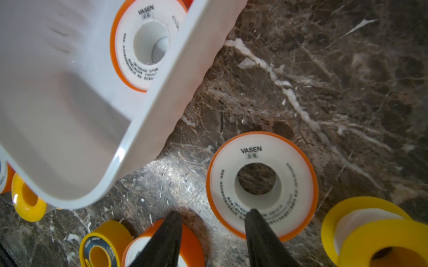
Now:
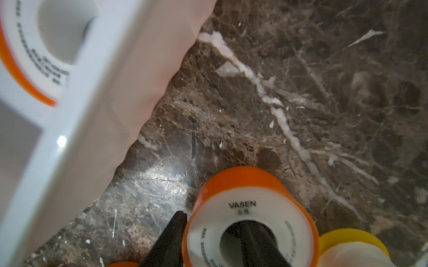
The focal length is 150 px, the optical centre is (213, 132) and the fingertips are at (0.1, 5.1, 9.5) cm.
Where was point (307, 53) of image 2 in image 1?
[309, 44]
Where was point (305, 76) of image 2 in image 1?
[309, 62]
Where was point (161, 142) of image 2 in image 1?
[198, 120]
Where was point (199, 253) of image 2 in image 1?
[218, 191]
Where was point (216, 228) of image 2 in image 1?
[231, 170]
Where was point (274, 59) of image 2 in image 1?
[283, 51]
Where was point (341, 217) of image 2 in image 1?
[357, 184]
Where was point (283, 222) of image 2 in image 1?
[285, 164]
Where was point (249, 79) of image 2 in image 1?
[263, 68]
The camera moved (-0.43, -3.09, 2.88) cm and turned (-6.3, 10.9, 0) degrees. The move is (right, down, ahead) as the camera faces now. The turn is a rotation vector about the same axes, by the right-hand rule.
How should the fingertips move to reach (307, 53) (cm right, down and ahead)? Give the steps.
In image 1: (309, 44)
Lens distortion: small
With the camera's turn undone = (309, 44) rotated by (6.3, -10.9, 0) degrees = (278, 30)
Parallax in x = 278 − 307 = -29 px
Pixels from centre = 278 − 213 = 65 px
Depth = (focal length × move right − pixels from centre × move ahead) ÷ parallax = (150 × (-0.43) − 65 × 2.88) ÷ (-29) = (-64.5 − 187.2) ÷ (-29) = -251.7 ÷ (-29) = 8.7 cm
Right of the camera ≈ 5.5 cm
Down from the camera ≈ -4.3 cm
From the fingertips = (right, down, depth) − fingertips = (5.5, -4.3, 8.7) − (0.1, 5.1, 9.5) = (5.4, -9.4, -0.8) cm
Would the fingertips close on that exact spot? no
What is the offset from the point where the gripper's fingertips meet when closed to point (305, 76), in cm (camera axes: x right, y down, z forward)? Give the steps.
In image 1: (309, 62)
Lens distortion: small
With the camera's turn undone = (309, 62) rotated by (6.3, -10.9, 0) degrees = (277, 49)
Parallax in x = 277 − 305 = -28 px
Pixels from centre = 277 − 213 = 64 px
Depth = (focal length × move right − pixels from centre × move ahead) ÷ parallax = (150 × (-0.43) − 64 × 2.88) ÷ (-28) = (-64.5 − 184.32) ÷ (-28) = -248.82 ÷ (-28) = 8.9 cm
Right of the camera ≈ 5.4 cm
Down from the camera ≈ -3.1 cm
From the fingertips = (right, down, depth) − fingertips = (5.4, -3.1, 8.9) − (0.1, 5.1, 9.5) = (5.3, -8.2, -0.6) cm
Would the fingertips close on that exact spot? no
